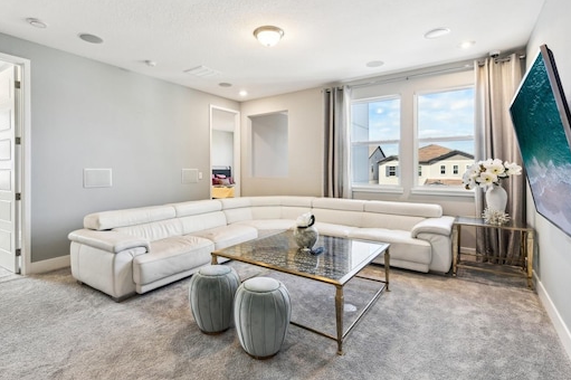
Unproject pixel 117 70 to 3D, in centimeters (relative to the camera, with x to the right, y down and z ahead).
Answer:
(-236, -167, 394)

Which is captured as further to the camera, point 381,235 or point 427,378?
point 381,235

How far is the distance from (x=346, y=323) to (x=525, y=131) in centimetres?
184

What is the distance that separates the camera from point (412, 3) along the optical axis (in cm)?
262

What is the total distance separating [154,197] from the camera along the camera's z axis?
4.54 metres

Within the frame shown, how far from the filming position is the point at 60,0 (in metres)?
2.34

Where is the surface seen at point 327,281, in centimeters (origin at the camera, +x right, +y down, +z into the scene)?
(27, 60, 201)

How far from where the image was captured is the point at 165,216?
3.77 meters

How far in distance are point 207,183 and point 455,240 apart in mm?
3921

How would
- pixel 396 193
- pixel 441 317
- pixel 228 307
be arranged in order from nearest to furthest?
1. pixel 228 307
2. pixel 441 317
3. pixel 396 193

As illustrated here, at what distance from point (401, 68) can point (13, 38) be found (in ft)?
15.8

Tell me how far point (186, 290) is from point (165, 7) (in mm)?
2647

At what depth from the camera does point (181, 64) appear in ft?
12.8

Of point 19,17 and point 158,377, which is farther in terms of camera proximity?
point 19,17

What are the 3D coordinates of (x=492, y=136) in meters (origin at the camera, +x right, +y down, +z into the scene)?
(2.49, -0.66, 3.84)

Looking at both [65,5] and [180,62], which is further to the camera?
[180,62]

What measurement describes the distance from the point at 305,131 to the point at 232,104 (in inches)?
66.6

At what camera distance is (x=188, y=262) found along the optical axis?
3.11m

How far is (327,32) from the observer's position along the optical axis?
3119 mm

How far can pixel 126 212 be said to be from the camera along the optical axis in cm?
338

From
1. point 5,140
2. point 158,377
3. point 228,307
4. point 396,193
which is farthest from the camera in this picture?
point 396,193

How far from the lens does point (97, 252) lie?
2.75 metres

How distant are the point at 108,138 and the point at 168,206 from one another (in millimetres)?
1257
